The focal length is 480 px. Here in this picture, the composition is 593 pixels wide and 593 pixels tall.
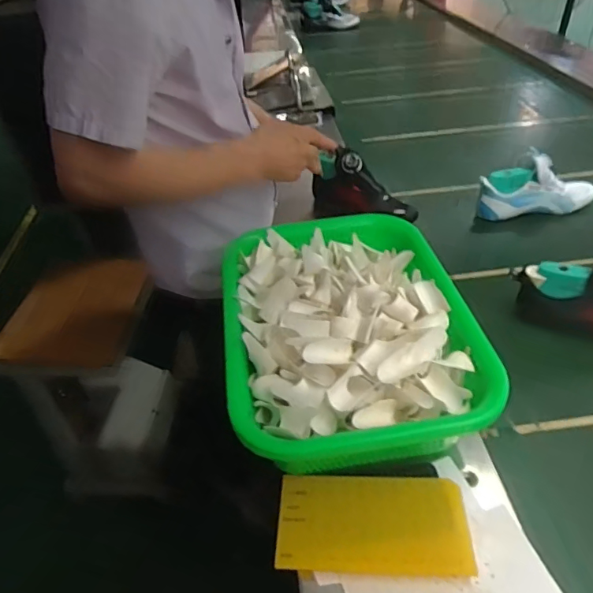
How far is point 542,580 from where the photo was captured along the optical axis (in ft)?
1.506

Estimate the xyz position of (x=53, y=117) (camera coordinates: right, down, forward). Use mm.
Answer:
(-302, -222, 598)

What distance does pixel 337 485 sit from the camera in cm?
53.3

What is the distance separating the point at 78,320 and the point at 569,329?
1005 mm

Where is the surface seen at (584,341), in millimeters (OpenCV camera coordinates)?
(421, 65, 703)

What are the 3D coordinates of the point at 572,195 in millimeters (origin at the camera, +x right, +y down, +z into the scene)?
(553, -203, 963)

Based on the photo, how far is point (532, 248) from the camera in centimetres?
87.3

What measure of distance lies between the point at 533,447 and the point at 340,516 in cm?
36.1

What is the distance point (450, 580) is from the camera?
18.11 inches

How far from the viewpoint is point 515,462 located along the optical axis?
0.697m

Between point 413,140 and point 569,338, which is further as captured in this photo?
point 413,140

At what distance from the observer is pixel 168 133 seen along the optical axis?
2.335 feet

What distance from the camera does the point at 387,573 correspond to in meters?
0.469

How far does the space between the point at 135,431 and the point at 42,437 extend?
0.775 ft

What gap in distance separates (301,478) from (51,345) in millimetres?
797

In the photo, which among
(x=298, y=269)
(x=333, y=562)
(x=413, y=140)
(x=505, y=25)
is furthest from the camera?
(x=505, y=25)

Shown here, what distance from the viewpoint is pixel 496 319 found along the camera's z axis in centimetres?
76.3

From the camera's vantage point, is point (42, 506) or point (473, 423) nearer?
point (473, 423)

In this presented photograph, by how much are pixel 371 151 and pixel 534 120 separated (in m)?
0.471

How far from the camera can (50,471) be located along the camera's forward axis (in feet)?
4.395

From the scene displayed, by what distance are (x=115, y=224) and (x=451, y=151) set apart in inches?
43.59

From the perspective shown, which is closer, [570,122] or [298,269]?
[298,269]

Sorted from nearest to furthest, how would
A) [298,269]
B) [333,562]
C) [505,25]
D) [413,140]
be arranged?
[333,562]
[298,269]
[413,140]
[505,25]
